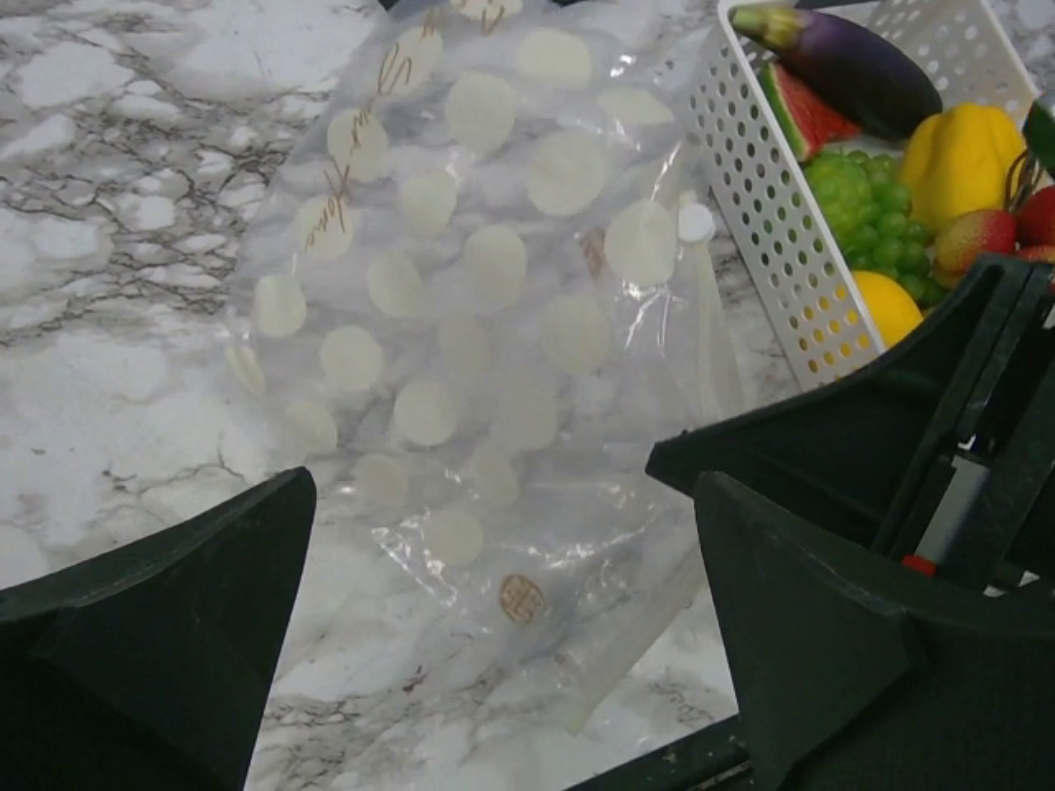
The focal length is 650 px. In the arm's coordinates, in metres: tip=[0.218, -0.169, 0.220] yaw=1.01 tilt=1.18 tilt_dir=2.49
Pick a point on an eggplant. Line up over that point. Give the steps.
Eggplant: pixel (854, 70)
Where the gripper would land: (430, 548)
Offset right in the picture ≈ 0.245 m
Offset up in the picture ≈ 0.296 m
Picture right, in the arm's axes = (cos(yaw), sin(yaw)) = (cos(1.01), sin(1.01)) = (0.532, 0.847)
Picture up, in the arm's axes = (-sin(yaw), cos(yaw)) = (-0.847, 0.532)
Move = offset right × picture right + offset up × picture up = 0.245 × (0.532, 0.847) + 0.296 × (-0.847, 0.532) = (-0.120, 0.365) m
Goal = tip + move = (0.218, -0.169) + (-0.120, 0.365) = (0.098, 0.196) m
Length of the move = √((-0.120)² + 0.365²) = 0.384 m
Lined up to begin with (within 0.02 m)? 0.384 ≥ 0.02, so no
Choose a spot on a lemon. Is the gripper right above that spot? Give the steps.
Lemon: pixel (892, 305)
Where the gripper would land: (430, 548)
Offset right in the picture ≈ 0.250 m
Offset up in the picture ≈ 0.136 m
Picture right, in the arm's axes = (cos(yaw), sin(yaw)) = (cos(1.01), sin(1.01)) = (0.532, 0.847)
Picture up, in the arm's axes = (-sin(yaw), cos(yaw)) = (-0.847, 0.532)
Move = offset right × picture right + offset up × picture up = 0.250 × (0.532, 0.847) + 0.136 × (-0.847, 0.532) = (0.018, 0.284) m
Goal = tip + move = (0.218, -0.169) + (0.018, 0.284) = (0.236, 0.115) m
Length of the move = √(0.018² + 0.284²) = 0.285 m
Lined up (within 0.02 m)? 0.285 ≥ 0.02, so no
